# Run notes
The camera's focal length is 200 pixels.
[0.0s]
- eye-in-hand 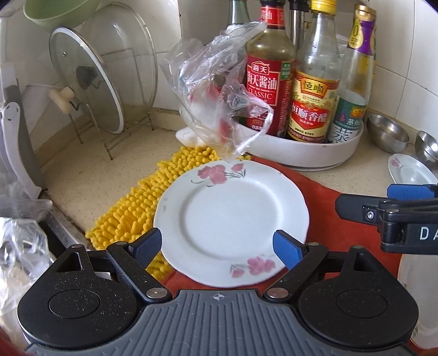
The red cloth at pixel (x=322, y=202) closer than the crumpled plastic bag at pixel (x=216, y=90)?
no
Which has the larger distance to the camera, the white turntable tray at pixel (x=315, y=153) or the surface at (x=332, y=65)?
the white turntable tray at pixel (x=315, y=153)
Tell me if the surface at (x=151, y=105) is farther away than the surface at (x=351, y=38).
yes
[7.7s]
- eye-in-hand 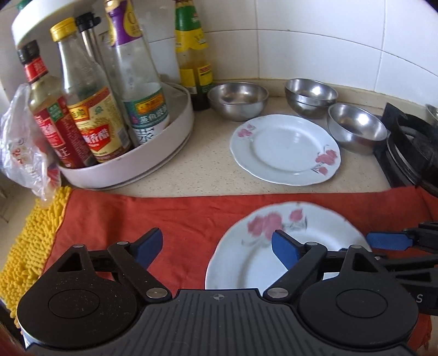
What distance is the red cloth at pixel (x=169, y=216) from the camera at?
0.253 metres
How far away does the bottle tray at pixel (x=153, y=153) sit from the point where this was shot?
0.287 metres
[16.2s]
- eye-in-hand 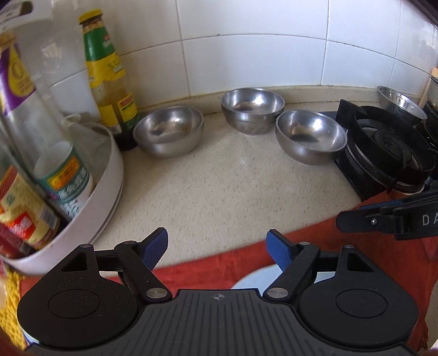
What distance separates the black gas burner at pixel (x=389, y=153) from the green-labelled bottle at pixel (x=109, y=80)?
0.436 metres
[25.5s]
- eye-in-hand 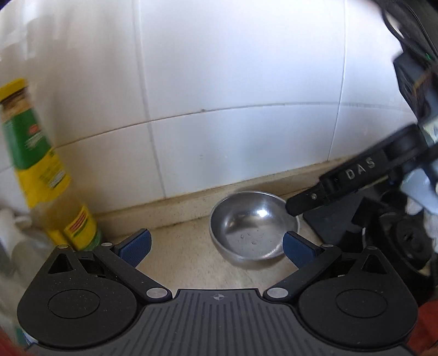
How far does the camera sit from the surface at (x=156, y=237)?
0.296 metres
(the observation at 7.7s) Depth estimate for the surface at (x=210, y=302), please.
0.056 metres
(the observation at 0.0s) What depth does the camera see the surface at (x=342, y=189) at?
0.276 metres
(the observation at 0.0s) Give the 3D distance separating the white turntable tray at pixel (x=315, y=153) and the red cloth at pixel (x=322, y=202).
0.070 metres
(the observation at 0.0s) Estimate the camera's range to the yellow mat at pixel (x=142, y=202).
0.256 metres
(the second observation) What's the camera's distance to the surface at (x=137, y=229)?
0.242 metres
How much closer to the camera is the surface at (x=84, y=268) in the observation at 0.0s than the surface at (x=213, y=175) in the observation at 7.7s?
0.230 metres
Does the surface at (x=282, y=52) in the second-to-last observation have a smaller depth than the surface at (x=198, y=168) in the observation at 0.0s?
no
